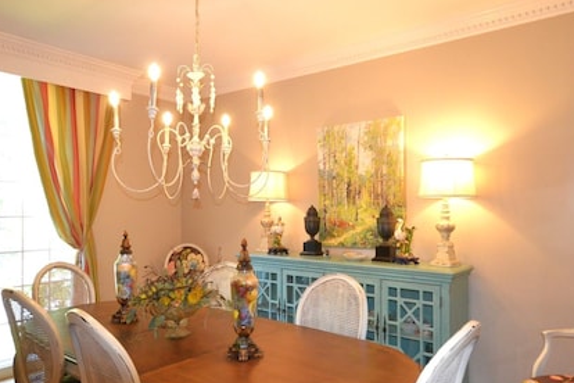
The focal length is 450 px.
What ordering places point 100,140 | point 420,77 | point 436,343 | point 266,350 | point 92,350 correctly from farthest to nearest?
point 100,140 > point 420,77 > point 436,343 > point 266,350 > point 92,350

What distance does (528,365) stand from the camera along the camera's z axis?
2.94m

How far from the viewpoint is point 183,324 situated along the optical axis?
224cm

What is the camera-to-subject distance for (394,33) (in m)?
3.43

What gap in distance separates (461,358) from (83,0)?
2832mm

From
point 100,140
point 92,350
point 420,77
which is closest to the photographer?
point 92,350

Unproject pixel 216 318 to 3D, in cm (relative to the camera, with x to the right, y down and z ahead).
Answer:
(-40, 72, 254)

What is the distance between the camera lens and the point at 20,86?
3.65 meters

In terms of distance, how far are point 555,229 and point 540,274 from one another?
291 mm

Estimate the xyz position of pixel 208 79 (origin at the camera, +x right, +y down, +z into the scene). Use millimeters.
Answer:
(-764, -1073, 4377)

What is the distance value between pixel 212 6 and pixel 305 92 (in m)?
1.31

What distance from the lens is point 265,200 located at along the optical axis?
4.00m

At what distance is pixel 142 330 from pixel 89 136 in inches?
94.3

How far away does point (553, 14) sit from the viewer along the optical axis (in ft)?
9.57

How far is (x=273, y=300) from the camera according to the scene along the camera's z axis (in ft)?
11.9

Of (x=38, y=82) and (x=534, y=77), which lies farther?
(x=38, y=82)

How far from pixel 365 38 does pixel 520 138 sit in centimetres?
131

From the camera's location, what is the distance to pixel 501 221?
3.08 m

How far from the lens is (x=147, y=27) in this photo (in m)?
3.21

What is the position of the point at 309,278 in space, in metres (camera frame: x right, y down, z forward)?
(0.17, 0.66, 3.43)

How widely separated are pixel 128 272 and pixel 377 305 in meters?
1.65

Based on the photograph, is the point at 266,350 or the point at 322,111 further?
the point at 322,111

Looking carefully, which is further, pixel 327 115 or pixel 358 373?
pixel 327 115
